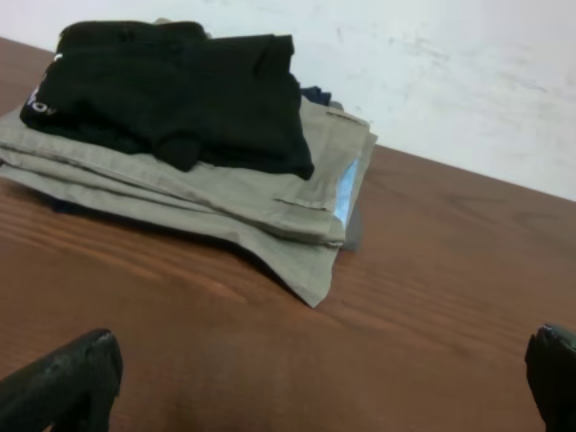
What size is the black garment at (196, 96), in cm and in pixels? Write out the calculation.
Actual size ≈ 20.5 cm
Opposite edges: (39, 86), (298, 103)
Apparent size = √((298 - 39)² + (103 - 86)²) = 260 px
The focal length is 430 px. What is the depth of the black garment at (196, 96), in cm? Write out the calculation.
Depth = focal length × actual size / apparent size = 430 × 20.5 / 260 = 33.9 cm
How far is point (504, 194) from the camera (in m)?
0.596
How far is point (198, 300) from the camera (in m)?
0.303
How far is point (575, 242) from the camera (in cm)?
53.5
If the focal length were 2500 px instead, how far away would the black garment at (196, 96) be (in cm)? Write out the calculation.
Depth = focal length × actual size / apparent size = 2500 × 20.5 / 260 = 197.1 cm
